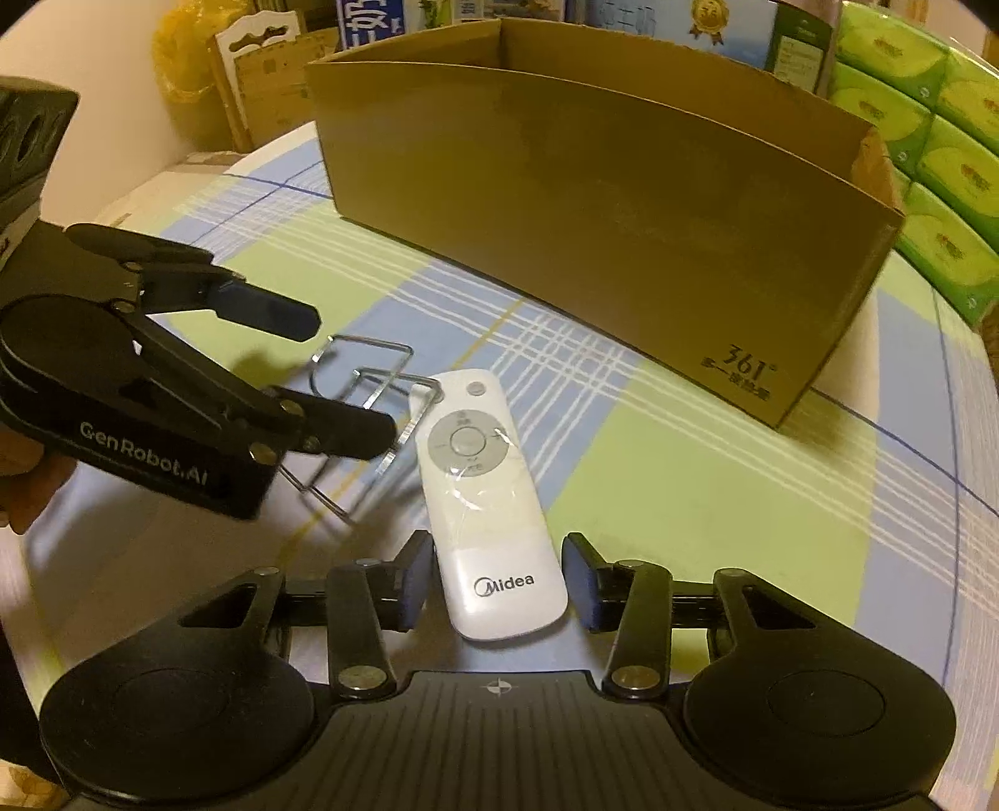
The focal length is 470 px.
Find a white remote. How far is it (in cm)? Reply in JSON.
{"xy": [504, 587], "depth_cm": 13.1}
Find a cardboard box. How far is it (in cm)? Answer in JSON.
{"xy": [692, 218], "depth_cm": 15.8}
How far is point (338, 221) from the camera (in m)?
0.317
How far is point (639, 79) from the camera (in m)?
0.283
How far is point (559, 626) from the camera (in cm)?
15.1
